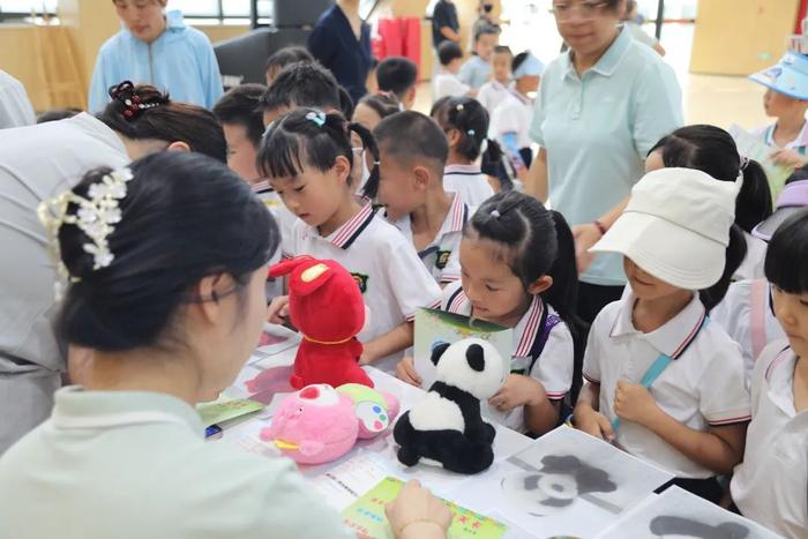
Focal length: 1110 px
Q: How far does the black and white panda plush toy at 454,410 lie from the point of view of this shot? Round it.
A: Maybe 5 ft.
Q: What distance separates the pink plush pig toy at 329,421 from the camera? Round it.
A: Estimated at 5 ft.
